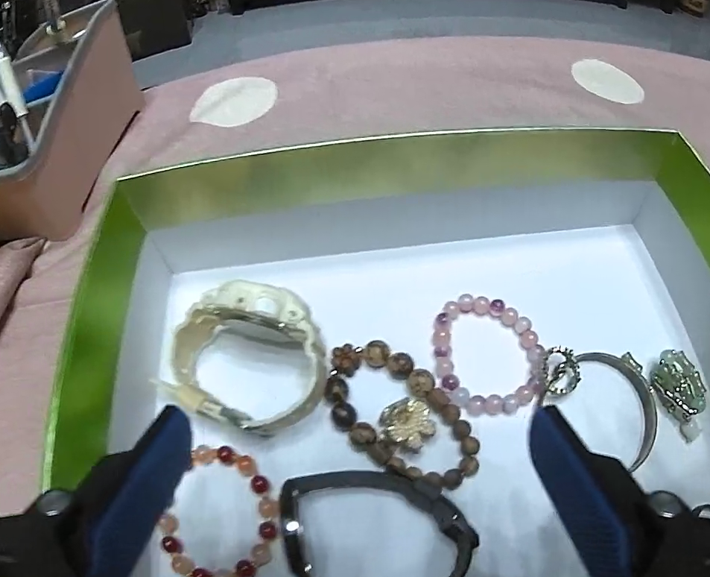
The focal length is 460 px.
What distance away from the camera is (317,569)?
6.07 inches

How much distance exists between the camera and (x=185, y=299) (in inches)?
8.98

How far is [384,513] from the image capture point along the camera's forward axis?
0.546 ft

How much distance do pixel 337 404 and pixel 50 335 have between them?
174mm

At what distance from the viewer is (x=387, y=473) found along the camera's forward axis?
0.159m

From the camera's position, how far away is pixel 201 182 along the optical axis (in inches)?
7.39

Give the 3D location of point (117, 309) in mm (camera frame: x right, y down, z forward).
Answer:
(-99, 9, 173)

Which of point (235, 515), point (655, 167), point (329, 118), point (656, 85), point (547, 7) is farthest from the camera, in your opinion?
point (547, 7)

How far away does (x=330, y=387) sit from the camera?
19.1 cm

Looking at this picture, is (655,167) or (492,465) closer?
(492,465)

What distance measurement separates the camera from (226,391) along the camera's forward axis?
7.87 inches

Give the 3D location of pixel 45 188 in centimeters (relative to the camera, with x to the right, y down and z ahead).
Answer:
(-19.3, -6.2, 23.3)

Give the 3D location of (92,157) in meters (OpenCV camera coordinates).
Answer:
(-0.190, -0.094, 0.282)

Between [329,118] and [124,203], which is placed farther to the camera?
[329,118]

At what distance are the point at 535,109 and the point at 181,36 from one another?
4.756ft

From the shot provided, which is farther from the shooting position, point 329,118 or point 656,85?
point 656,85

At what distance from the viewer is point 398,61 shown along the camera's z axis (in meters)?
0.352

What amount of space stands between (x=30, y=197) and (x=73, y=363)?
0.532 feet

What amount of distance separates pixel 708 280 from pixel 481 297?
12.0cm

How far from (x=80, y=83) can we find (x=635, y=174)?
0.352 m

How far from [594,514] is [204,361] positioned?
182 millimetres

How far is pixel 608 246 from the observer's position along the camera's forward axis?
23.2cm

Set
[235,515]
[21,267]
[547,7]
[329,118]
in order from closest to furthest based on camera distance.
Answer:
[235,515] < [21,267] < [329,118] < [547,7]
